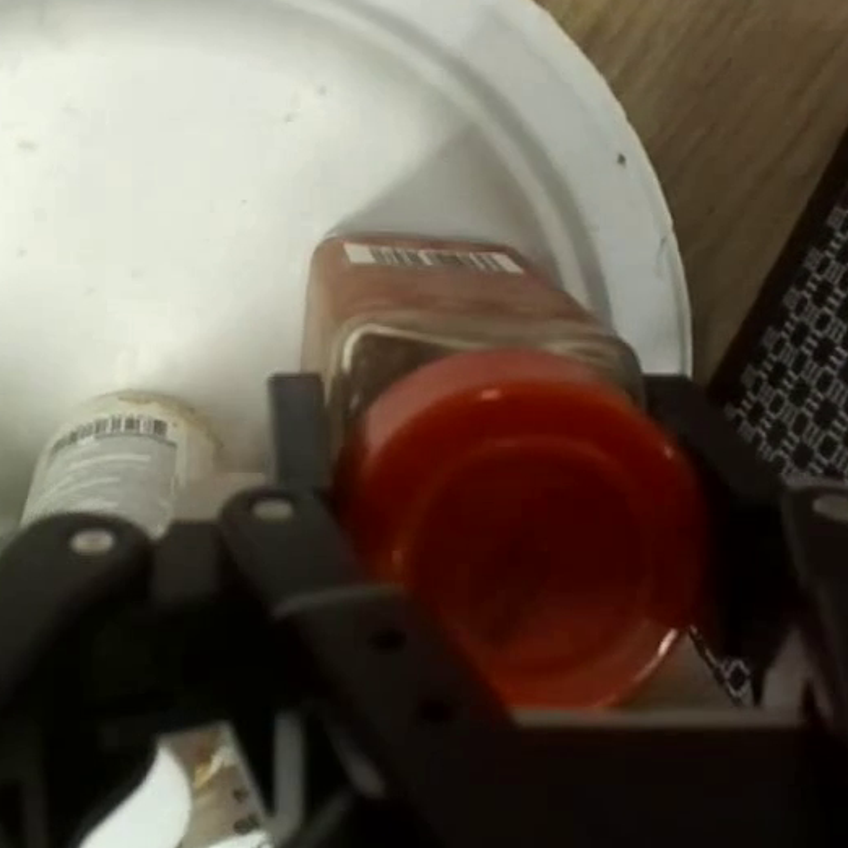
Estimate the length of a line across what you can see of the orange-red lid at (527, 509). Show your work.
True size ≈ 4.4 cm
Edges: (396, 383), (670, 647)
Apparent size = √((670 - 396)² + (647 - 383)²) = 380 px
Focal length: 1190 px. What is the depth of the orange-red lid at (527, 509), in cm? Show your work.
Distance = focal length × true size / apparent size = 1190 × 4.4 / 380 = 13.8 cm
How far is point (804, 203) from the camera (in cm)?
24.0
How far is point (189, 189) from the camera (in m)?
0.231
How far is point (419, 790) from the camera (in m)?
0.078
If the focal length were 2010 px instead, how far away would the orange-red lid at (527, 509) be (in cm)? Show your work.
Distance = focal length × true size / apparent size = 2010 × 4.4 / 380 = 23.3 cm
